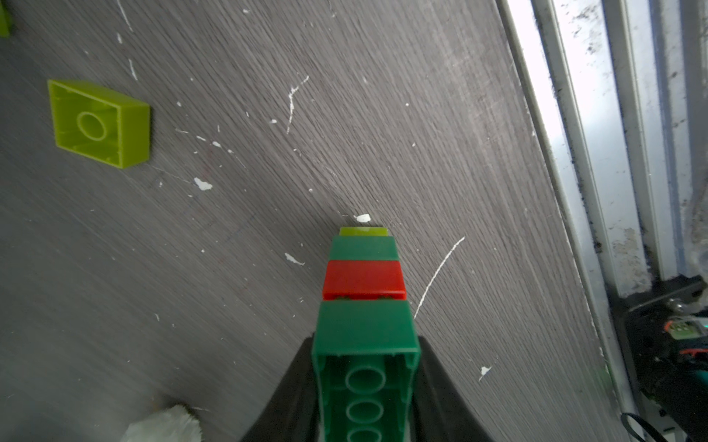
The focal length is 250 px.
pixel (398, 26) camera distance	127 millimetres
pixel (127, 328) camera distance	210 millimetres
pixel (364, 93) camera distance	139 millimetres
pixel (359, 183) camera distance	159 millimetres
pixel (549, 163) camera distance	155 millimetres
